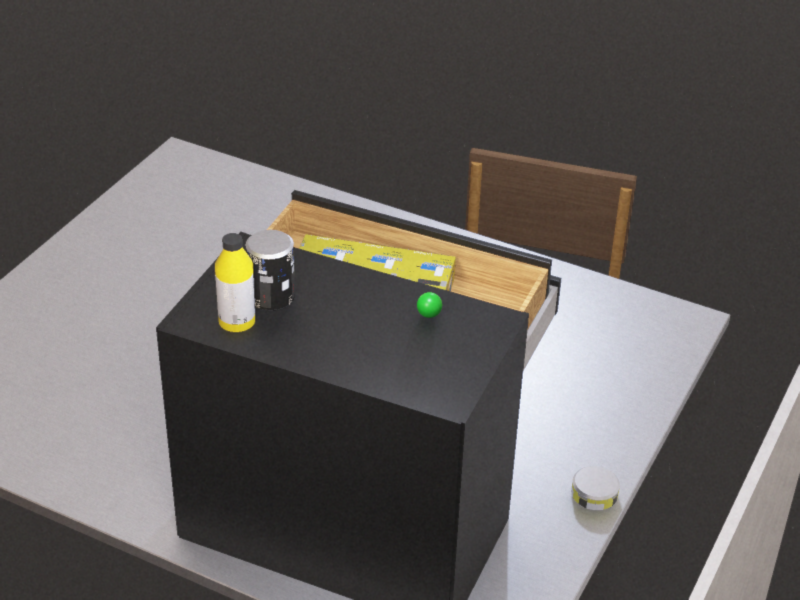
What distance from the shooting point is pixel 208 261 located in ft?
10.638

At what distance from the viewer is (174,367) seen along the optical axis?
2.363 m

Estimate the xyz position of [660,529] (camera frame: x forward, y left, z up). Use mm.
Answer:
(3939, -683, -602)

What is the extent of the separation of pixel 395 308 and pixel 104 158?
307.5 cm

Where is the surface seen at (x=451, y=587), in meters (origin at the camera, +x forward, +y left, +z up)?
(2.408, -0.083, -0.461)

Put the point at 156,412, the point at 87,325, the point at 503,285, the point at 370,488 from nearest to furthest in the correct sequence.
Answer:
the point at 370,488 < the point at 503,285 < the point at 156,412 < the point at 87,325

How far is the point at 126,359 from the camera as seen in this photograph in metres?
2.988

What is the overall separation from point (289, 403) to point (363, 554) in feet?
1.023

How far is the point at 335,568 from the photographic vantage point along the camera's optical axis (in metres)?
2.496

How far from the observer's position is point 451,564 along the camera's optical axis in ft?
7.776

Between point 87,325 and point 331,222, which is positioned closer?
point 331,222

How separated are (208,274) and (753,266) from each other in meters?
2.803

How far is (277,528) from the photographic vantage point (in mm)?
2496

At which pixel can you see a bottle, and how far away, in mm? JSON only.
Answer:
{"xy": [234, 285], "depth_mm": 2271}

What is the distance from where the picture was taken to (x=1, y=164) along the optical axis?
17.040ft

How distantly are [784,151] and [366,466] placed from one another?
3.462 metres

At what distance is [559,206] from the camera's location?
380.4 cm
